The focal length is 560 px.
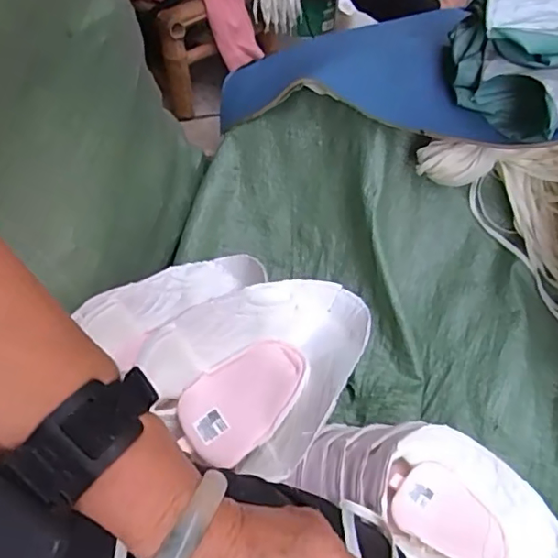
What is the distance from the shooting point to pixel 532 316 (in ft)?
2.615

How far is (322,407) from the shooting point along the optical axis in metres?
0.461

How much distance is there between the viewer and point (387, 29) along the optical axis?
0.946m

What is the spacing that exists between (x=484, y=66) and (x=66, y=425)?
2.147 feet

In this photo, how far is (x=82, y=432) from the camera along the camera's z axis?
0.841ft

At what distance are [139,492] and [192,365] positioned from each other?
0.861 ft

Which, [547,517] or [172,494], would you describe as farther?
[547,517]

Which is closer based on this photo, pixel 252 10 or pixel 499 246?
pixel 499 246

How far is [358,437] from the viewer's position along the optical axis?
0.611 m

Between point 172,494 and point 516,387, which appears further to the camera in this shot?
point 516,387

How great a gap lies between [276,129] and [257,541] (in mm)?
709

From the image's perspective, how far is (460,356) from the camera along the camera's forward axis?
0.793 meters

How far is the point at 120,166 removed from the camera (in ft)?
2.121

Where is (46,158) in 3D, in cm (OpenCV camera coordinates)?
(-23.7, -12.4, 57.8)

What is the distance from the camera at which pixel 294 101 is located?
0.854 m

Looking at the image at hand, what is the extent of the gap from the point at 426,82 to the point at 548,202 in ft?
0.807

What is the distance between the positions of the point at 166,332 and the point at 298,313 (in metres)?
0.122

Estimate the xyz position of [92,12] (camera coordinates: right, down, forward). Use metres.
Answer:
(-0.206, -0.294, 0.611)

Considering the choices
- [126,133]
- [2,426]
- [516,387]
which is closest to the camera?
[2,426]

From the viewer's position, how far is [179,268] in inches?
25.13

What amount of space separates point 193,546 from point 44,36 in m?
0.491

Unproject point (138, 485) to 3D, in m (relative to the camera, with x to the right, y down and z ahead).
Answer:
(-0.063, 0.092, 0.261)

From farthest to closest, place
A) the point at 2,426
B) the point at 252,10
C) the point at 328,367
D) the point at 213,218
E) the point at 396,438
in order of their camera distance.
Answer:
the point at 252,10 > the point at 213,218 > the point at 396,438 > the point at 328,367 > the point at 2,426
